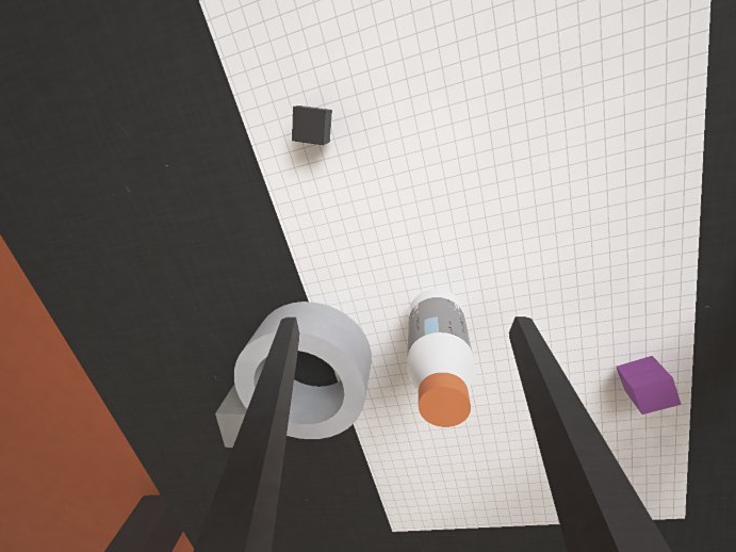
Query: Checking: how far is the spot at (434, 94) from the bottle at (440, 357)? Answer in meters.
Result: From the spot at (434, 94) to the bottle at (440, 357) it is 0.173 m.
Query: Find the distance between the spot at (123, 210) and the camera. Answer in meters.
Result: Looking through the camera, the spot at (123, 210) is about 0.320 m away.
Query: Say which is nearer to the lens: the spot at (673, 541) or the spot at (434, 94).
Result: Of the spot at (673, 541) and the spot at (434, 94), the one in front from the camera's view is the spot at (434, 94).
